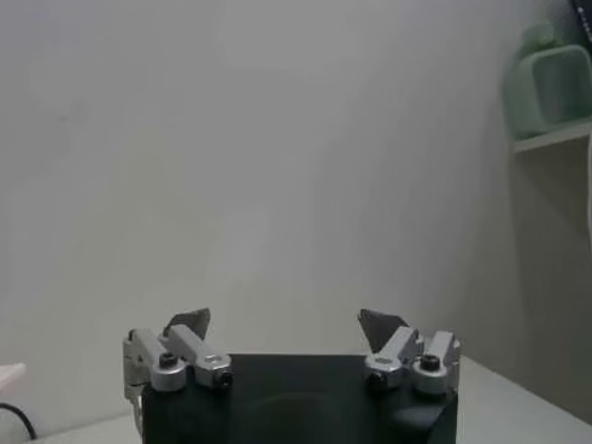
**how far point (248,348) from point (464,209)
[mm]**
Approx. 460 millimetres

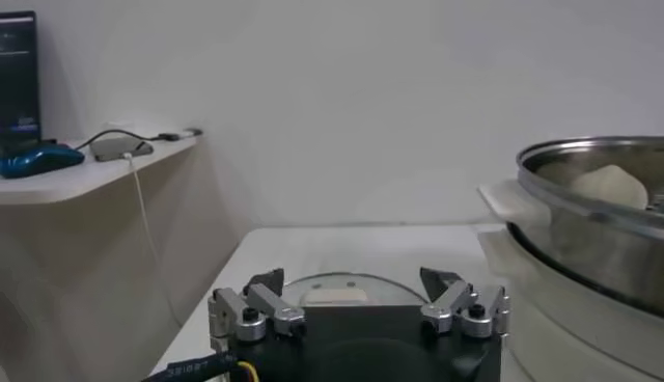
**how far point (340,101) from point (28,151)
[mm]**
Approx. 492 millimetres

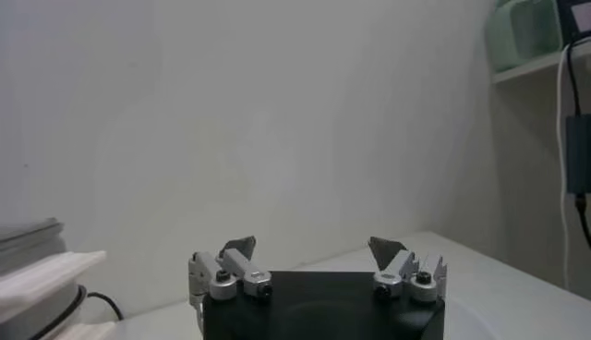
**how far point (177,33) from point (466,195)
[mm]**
Approx. 720 millimetres

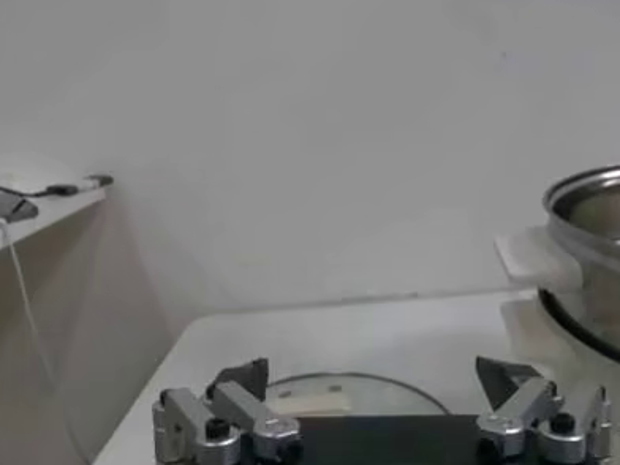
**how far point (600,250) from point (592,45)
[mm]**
Approx. 457 millimetres

